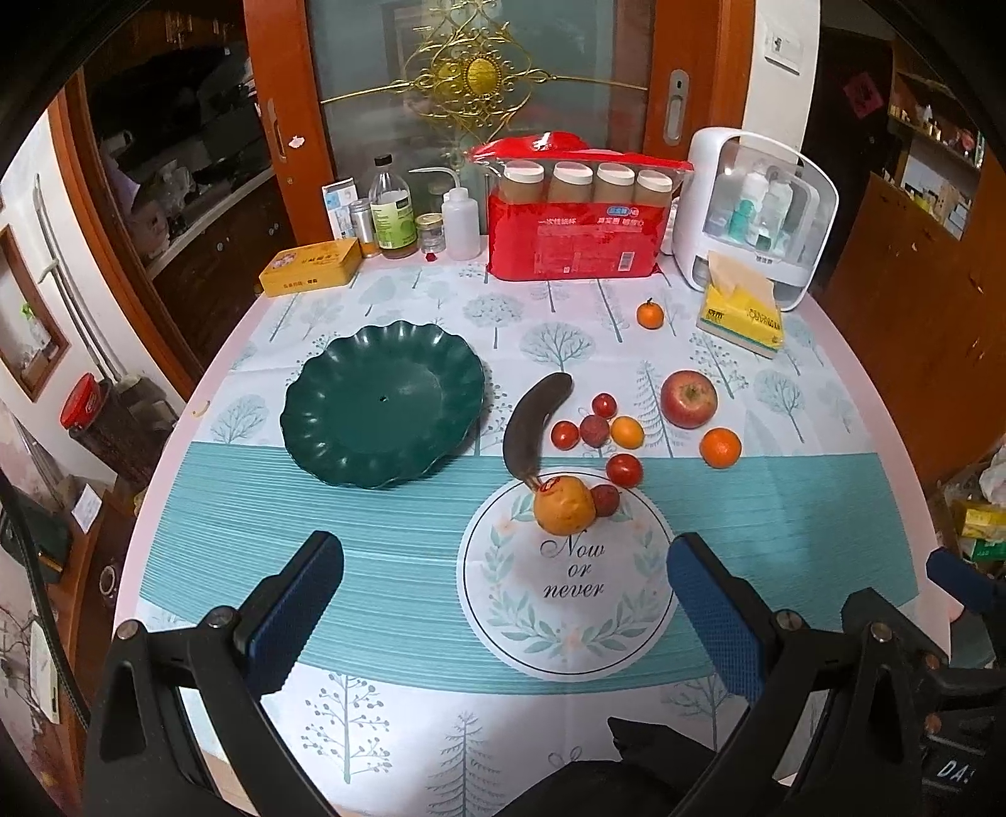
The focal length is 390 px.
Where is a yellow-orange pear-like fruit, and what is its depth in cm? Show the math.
Pixel: (564, 504)
Opposite edges: (533, 514), (592, 498)
Span in pixels = √((592 − 533)² + (514 − 498)²) = 61 px
Physical span ≈ 5.2 cm
Distance from the camera = focal length × physical span / span in pixels = 390 × 5.2 / 61 = 33.2 cm
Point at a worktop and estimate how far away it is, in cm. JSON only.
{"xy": [817, 390], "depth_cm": 44.5}
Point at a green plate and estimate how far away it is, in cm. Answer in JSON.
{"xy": [353, 453], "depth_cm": 39.3}
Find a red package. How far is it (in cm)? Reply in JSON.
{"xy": [572, 239], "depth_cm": 51.9}
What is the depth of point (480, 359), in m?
0.476
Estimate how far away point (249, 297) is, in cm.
142.8
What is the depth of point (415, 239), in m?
0.643
